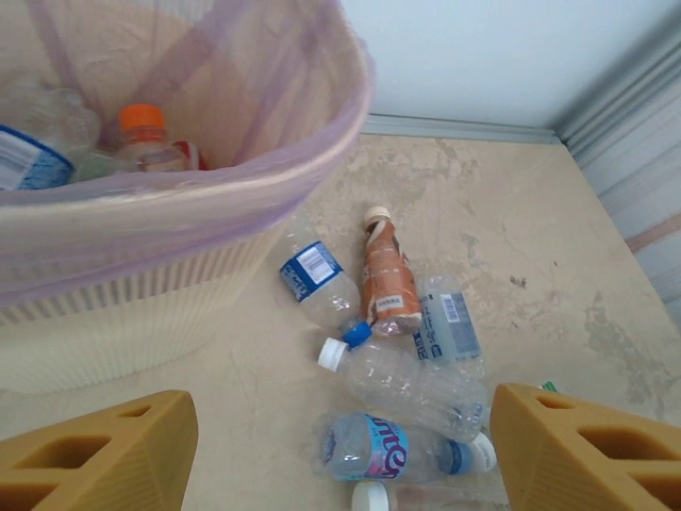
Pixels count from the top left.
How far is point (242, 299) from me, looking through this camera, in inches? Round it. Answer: 17
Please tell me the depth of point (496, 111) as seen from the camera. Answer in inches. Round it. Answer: 33
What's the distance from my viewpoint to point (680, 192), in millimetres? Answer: 738
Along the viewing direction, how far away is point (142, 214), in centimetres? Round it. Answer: 12
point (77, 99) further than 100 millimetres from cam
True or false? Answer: True.
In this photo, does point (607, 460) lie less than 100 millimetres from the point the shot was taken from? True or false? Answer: True.
